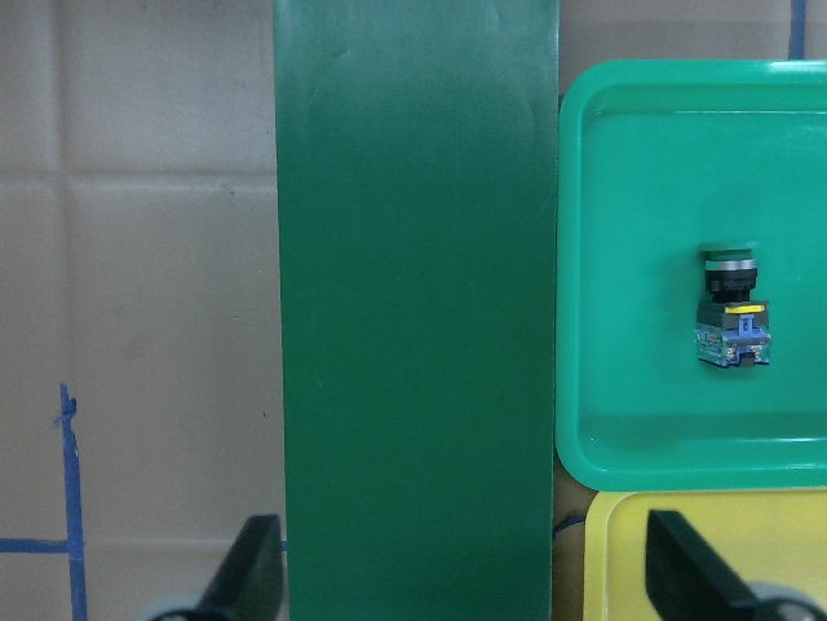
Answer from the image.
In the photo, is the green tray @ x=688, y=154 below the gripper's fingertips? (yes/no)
No.
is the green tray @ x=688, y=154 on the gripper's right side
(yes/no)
Yes.
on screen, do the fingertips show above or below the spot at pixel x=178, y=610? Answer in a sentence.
The fingertips appear above the spot at pixel x=178, y=610 in the photo.
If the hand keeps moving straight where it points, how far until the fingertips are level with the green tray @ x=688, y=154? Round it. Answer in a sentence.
The forward distance from the fingertips along the gripper's axis to the green tray @ x=688, y=154 is 24 centimeters.
